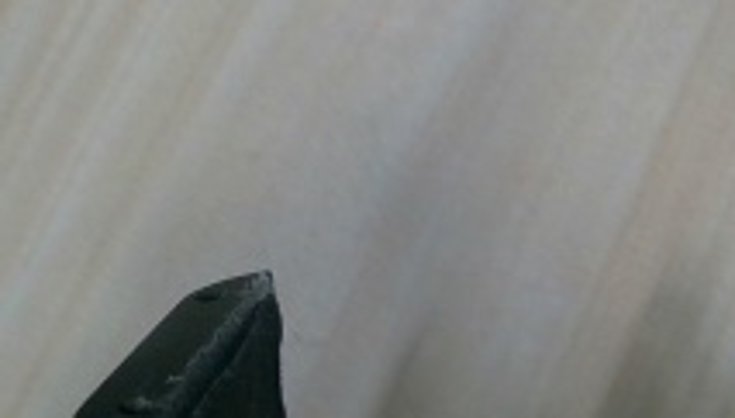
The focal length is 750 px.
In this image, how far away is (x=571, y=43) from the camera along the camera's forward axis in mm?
140

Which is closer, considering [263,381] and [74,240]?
[263,381]

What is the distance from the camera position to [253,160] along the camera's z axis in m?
0.15

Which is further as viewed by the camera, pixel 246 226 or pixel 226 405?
pixel 246 226

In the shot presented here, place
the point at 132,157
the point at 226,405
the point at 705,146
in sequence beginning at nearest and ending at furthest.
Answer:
the point at 226,405, the point at 705,146, the point at 132,157

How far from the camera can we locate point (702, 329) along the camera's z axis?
120 millimetres

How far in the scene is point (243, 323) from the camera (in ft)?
0.28

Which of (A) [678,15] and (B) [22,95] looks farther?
(B) [22,95]

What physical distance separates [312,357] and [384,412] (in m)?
0.02

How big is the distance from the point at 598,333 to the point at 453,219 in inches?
1.28

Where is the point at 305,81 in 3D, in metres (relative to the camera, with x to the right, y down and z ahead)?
(-0.011, -0.024, 0.148)

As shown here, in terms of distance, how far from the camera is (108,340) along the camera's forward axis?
14.1cm

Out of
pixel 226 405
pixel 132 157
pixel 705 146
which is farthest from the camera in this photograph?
pixel 132 157

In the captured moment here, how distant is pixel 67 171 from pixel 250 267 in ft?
0.14

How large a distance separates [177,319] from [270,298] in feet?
0.04

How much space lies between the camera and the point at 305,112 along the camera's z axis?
146 millimetres

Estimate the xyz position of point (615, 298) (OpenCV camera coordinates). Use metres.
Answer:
(0.043, 0.015, 0.125)

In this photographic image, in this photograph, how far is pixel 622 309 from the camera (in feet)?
0.41

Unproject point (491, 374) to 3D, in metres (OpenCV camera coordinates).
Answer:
(0.021, 0.028, 0.125)

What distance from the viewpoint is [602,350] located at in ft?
0.40

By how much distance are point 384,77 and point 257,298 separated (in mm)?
67

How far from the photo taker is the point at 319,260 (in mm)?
138

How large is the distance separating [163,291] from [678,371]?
9.3 centimetres
